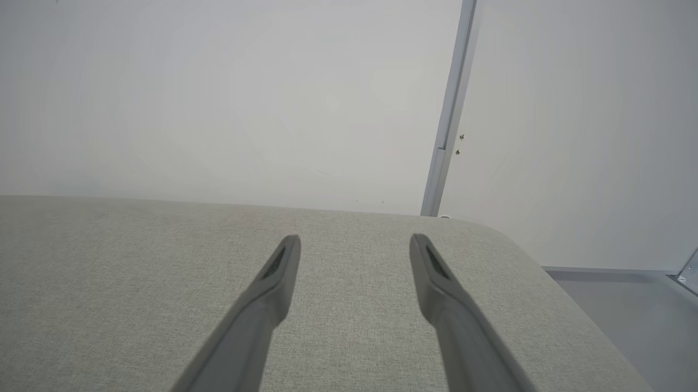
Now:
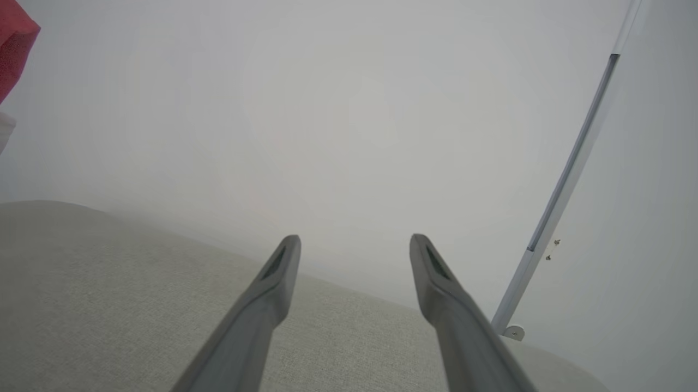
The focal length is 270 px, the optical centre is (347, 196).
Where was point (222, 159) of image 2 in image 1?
[149, 122]
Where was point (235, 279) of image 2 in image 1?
[189, 216]
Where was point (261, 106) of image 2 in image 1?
[173, 60]
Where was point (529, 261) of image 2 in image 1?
[443, 158]
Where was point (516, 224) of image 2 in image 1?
[425, 127]
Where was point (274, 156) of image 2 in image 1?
[200, 108]
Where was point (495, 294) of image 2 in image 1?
[421, 191]
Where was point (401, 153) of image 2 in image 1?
[317, 82]
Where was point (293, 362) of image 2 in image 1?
[248, 251]
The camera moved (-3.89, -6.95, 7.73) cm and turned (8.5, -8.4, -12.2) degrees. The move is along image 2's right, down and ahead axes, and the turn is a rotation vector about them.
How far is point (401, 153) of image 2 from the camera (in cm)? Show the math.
Same point in image 1: (317, 82)
Lens distortion: small
Corrected for the turn = (317, 82) rotated by (-8.5, 8.4, 12.2) degrees = (376, 127)
Parallax in y = 127 − 153 = -26 px
Pixels from centre = 127 − 196 = -69 px
Depth = (focal length × move down − pixels from centre × move ahead) ÷ parallax = (270 × (-6.95) − (-69) × 7.73) ÷ (-26) = (-1876.5 − (-533.37)) ÷ (-26) = -1343.13 ÷ (-26) = 51.7 cm
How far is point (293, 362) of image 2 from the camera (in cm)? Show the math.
Same point in image 1: (248, 251)
Lens distortion: small
Corrected for the turn = (248, 251) rotated by (-8.5, 8.4, 12.2) degrees = (275, 272)
Parallax in y = 272 − 362 = -90 px
Pixels from centre = 272 − 196 = 76 px
Depth = (focal length × move down − pixels from centre × move ahead) ÷ parallax = (270 × (-6.95) − 76 × 7.73) ÷ (-90) = (-1876.5 − 587.48) ÷ (-90) = -2463.98 ÷ (-90) = 27.4 cm
